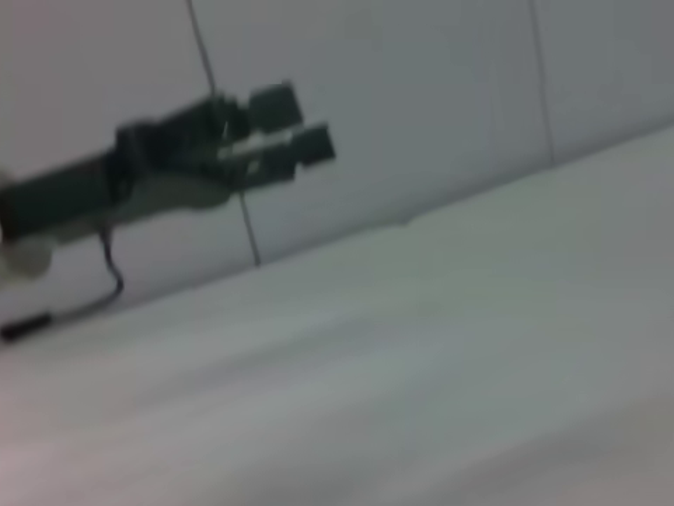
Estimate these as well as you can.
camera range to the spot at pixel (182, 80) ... 821 mm.
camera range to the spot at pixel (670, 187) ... 823 mm.
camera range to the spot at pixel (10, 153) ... 777 mm.
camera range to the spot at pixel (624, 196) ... 825 mm.
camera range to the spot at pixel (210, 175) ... 421 mm.
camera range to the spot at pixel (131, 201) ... 412 mm.
